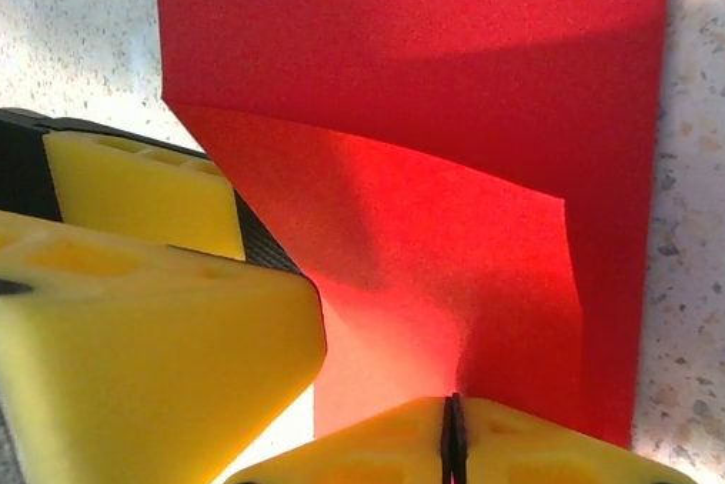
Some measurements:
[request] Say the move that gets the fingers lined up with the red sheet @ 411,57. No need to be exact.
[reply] 0.01 meters left / 0.05 meters up
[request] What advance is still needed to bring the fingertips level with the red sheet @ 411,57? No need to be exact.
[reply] 0.05 meters
